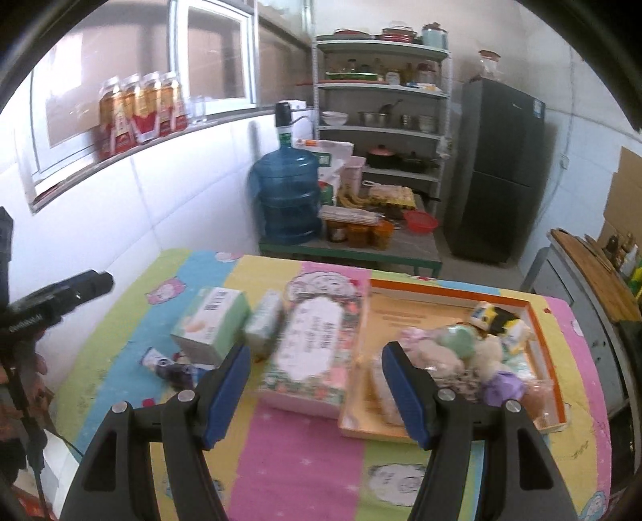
How far back from the lens is the dark fridge @ (498, 172) (mm)?
1298
Camera-to-spot at (246, 106) range (mm)?
903
What distance separates the green pouch @ (458, 341) from the camera (mm)?
239
Depth-wise, the small wrapped pack @ (169, 367) or the orange-rimmed tray @ (408, 312): which comes first?
small wrapped pack
checking depth order, the colourful cartoon cloth @ (297, 461) or the slim green pack @ (265, 321) nearer the camera?
colourful cartoon cloth
Which is the more faraway one, the green tissue box @ (211, 323) or the spot at (470, 267)?
spot at (470, 267)
Estimate how far the orange-rimmed tray @ (408, 312) lies from the dark fridge @ (498, 172) in the physical scene. Give it in mm.
1711
The floral tissue pack @ (313, 353) closer than the spot at (489, 160)?
Yes.
